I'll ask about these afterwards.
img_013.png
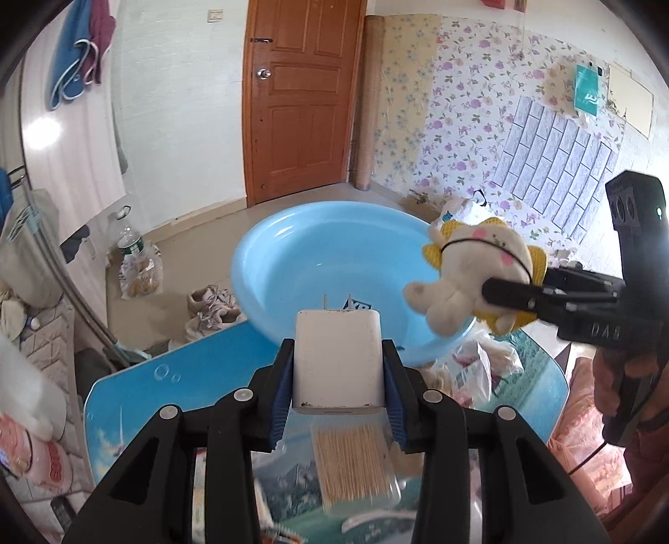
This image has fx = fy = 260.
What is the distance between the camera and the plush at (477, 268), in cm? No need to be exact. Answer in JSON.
{"estimate_cm": 16}

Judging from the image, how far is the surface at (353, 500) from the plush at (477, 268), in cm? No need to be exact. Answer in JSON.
{"estimate_cm": 21}

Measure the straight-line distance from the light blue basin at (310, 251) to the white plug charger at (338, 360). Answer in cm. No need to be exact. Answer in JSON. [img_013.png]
{"estimate_cm": 24}

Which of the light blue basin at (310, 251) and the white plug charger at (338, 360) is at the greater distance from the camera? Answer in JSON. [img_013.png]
{"estimate": "light blue basin"}

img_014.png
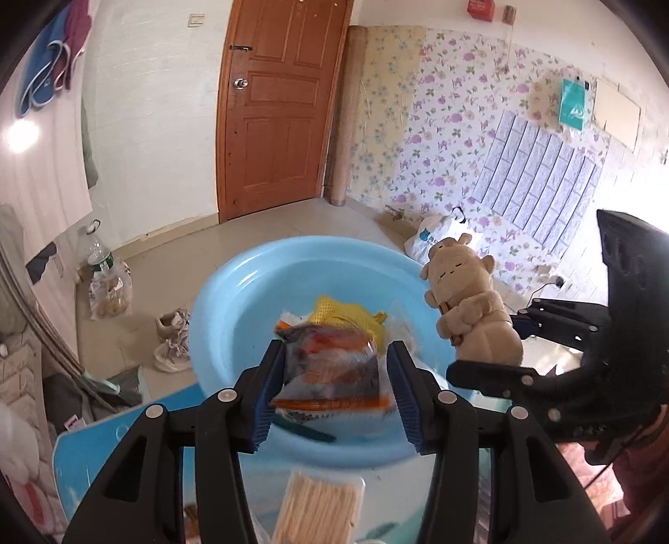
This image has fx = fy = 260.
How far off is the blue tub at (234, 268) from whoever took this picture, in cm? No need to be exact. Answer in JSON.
{"estimate_cm": 24}

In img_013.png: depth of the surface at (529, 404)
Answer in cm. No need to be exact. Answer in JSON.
{"estimate_cm": 22}

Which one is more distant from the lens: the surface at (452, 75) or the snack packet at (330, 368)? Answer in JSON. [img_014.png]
{"estimate": "surface at (452, 75)"}

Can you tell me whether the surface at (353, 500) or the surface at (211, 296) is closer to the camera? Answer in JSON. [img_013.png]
{"estimate": "surface at (353, 500)"}

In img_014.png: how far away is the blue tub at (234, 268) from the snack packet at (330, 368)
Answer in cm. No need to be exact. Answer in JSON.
{"estimate_cm": 18}

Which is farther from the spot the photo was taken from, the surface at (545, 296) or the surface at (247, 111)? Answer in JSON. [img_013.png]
{"estimate": "surface at (247, 111)"}

